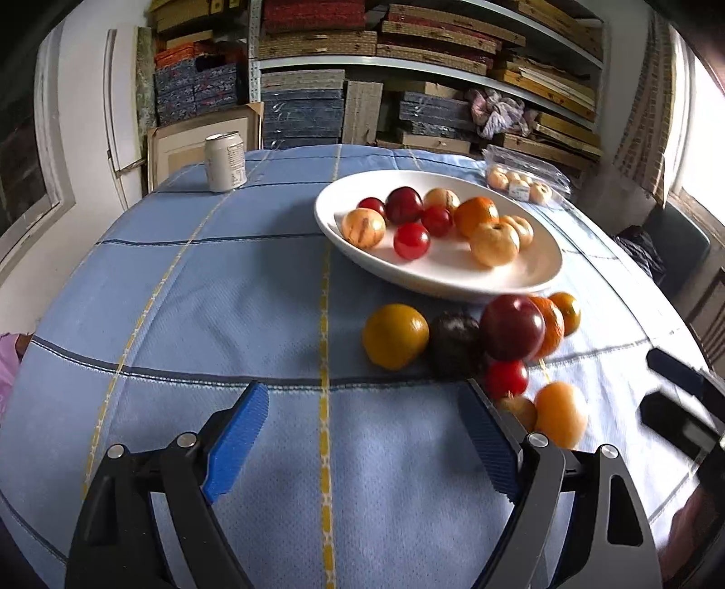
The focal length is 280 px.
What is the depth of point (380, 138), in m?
1.23
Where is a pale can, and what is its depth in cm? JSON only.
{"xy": [225, 164], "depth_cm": 33.0}
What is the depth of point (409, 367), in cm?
17.0
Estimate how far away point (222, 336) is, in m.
0.18
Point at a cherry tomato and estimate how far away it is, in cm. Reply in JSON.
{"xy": [411, 242], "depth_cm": 21.8}
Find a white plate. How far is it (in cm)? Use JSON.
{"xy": [451, 271], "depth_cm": 23.0}
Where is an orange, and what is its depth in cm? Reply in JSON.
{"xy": [479, 209], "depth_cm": 24.2}
